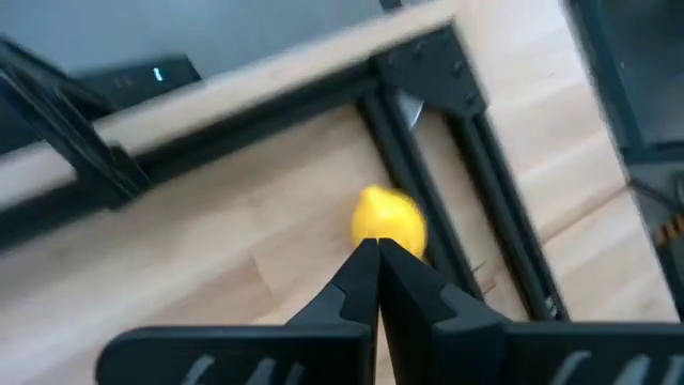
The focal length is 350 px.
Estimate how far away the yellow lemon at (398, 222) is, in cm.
20.8
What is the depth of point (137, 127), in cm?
20.1
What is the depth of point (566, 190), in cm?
27.2
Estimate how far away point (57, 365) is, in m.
0.19
